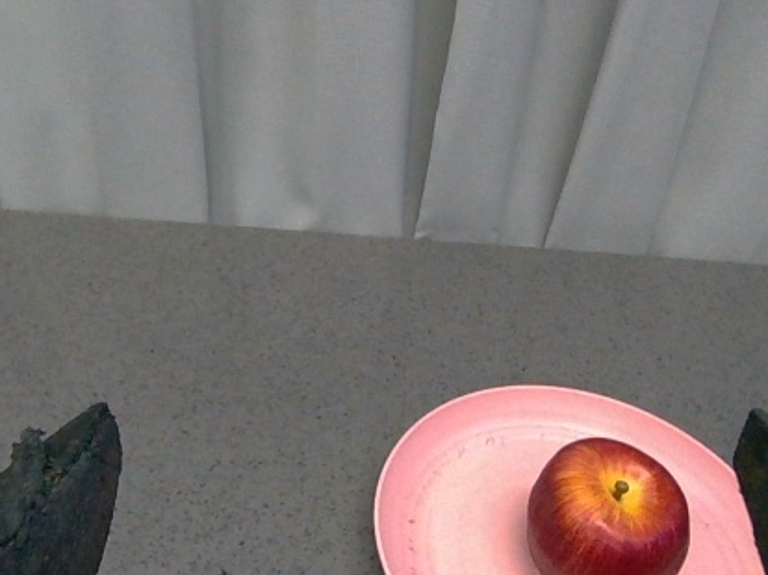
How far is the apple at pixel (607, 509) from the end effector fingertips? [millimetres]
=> 294 mm
